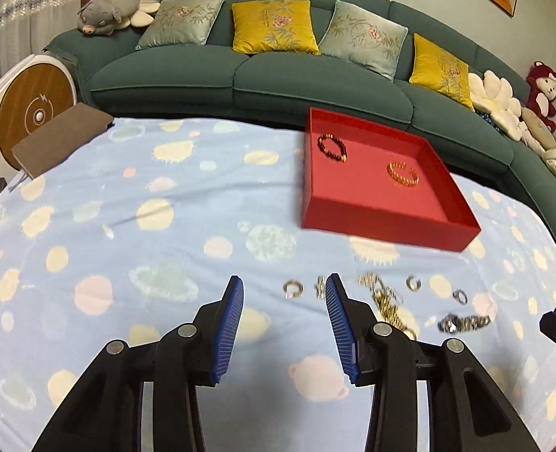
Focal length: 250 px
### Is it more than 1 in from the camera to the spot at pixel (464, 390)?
yes

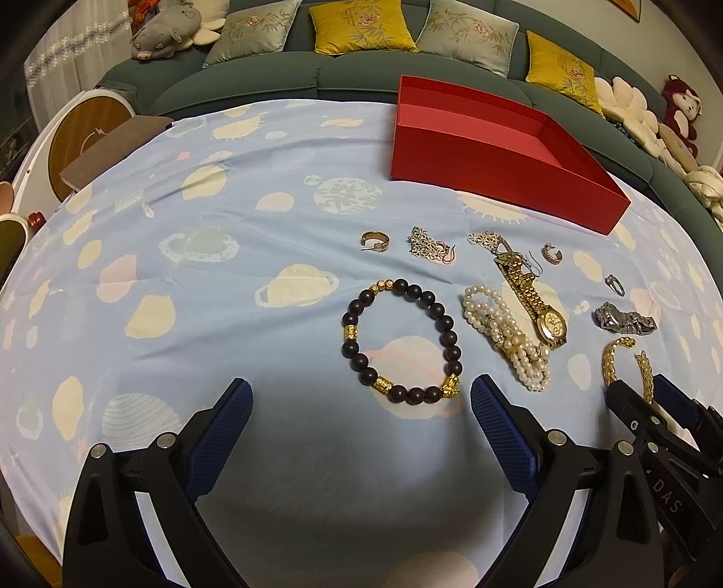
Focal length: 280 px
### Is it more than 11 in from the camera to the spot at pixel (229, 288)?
no

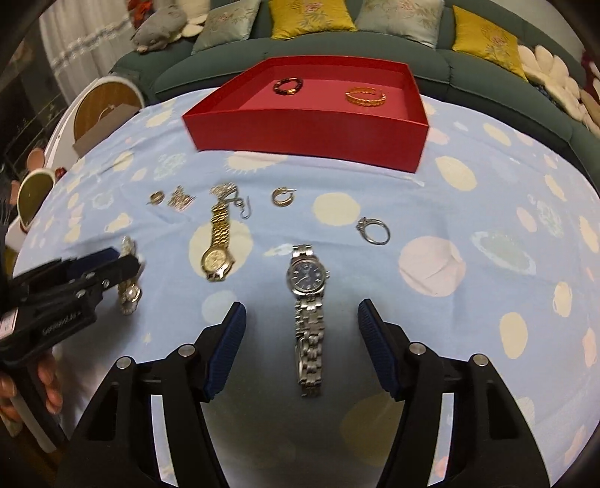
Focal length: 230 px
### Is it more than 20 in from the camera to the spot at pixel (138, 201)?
no

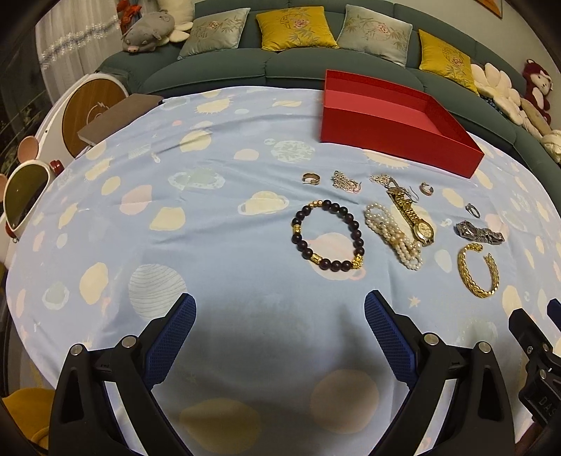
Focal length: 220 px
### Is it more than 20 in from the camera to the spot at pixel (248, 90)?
no

